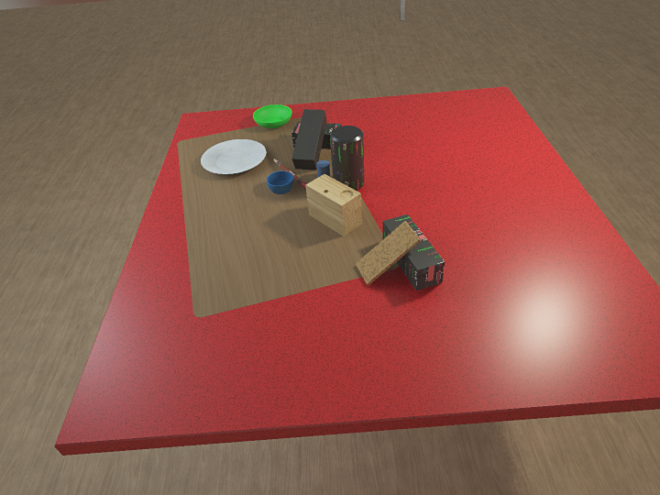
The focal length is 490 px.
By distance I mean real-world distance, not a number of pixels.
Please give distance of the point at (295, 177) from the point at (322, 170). 62 millimeters
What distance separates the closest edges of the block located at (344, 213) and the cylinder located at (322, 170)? 84 millimeters
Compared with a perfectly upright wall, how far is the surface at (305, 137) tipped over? 67°
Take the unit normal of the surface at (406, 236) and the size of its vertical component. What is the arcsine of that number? 54°
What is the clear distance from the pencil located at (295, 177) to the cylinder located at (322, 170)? 35 millimeters
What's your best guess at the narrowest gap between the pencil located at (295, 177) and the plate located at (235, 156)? 18 millimeters
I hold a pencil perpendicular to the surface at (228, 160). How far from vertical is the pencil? 0°
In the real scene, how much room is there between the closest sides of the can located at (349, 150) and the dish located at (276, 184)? 83 millimeters
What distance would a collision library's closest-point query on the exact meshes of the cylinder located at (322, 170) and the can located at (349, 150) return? 16 millimeters
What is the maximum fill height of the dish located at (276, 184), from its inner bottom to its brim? 21 millimeters
